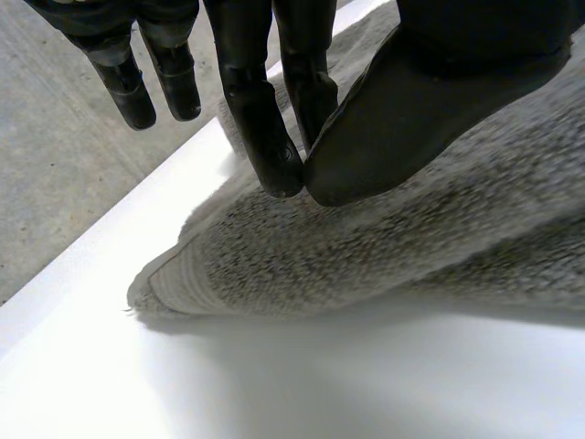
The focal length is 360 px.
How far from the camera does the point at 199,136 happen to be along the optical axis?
1.842 feet

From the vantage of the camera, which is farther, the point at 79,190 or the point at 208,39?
the point at 208,39

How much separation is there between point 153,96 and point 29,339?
0.37m

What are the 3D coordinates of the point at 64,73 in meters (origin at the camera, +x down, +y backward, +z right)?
(-0.193, -0.460, -0.297)

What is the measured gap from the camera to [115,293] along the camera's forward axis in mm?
315

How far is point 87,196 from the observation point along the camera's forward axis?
48.1cm

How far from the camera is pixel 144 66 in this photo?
53.4 cm

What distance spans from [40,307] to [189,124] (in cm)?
34.5

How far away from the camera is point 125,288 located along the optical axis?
0.31 m

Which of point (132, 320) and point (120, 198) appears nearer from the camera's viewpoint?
point (132, 320)

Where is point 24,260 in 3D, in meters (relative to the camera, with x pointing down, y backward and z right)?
(0.046, -0.432, -0.327)

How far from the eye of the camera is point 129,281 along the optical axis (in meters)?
0.32

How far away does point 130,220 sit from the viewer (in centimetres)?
42.9

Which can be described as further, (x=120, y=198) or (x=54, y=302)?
(x=120, y=198)

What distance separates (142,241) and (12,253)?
0.19 m

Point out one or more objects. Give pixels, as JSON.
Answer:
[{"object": "towel", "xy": [384, 247]}]

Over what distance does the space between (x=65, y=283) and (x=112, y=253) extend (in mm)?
61

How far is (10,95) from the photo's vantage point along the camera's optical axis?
42.1 cm
